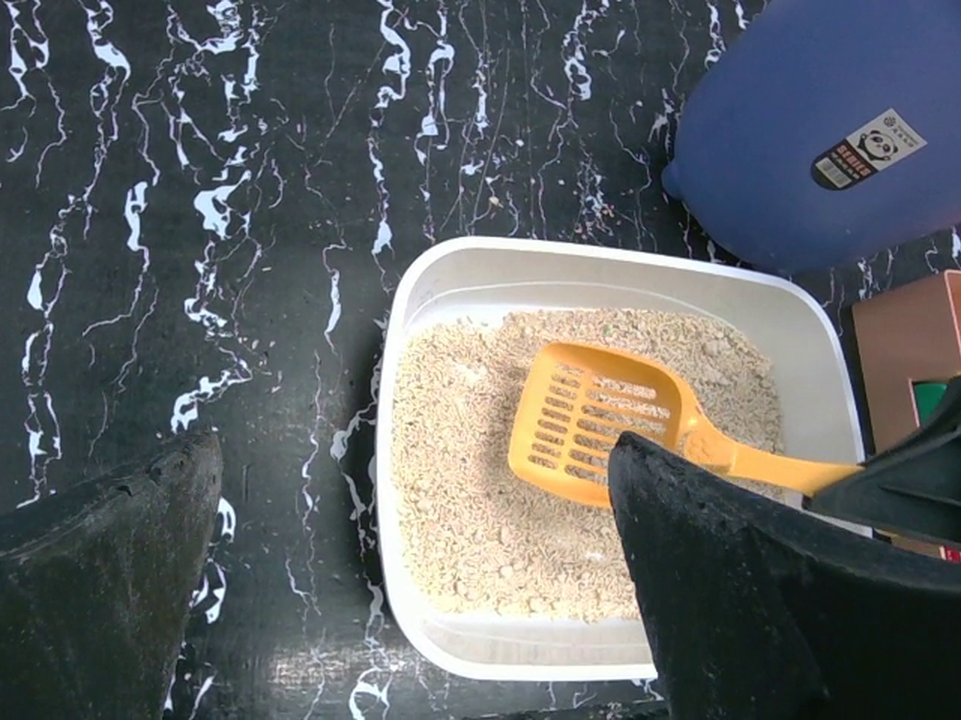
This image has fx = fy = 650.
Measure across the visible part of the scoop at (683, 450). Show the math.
Actual span ≈ 18.6 cm
Edge pixels: (520, 404), (819, 489)
Span in pixels = √((819 - 520)² + (489 - 404)²) = 311 px
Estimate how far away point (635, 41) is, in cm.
61.2
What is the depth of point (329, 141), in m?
0.505
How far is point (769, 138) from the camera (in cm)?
45.1
